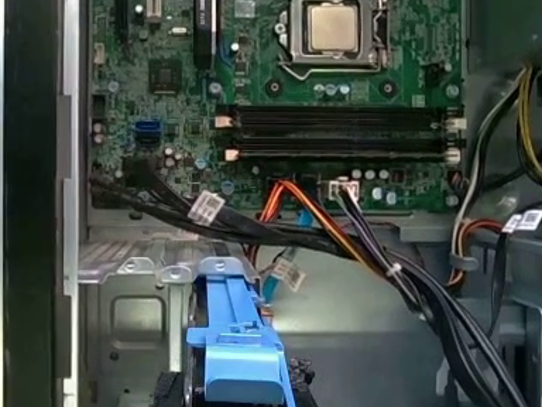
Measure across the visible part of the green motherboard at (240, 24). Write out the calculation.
True size ≈ 24.2 cm
Edges: (92, 24), (460, 24)
Size in the image = 460 - 92 = 368 px
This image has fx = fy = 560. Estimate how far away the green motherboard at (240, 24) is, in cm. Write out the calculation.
Distance = focal length · true size / size in the image = 560 · 24.2 / 368 = 36.8 cm
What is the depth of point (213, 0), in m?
0.29
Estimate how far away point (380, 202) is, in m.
0.37
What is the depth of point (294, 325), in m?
0.38
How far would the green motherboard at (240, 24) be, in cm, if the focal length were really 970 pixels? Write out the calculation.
Distance = focal length · true size / size in the image = 970 · 24.2 / 368 = 63.8 cm
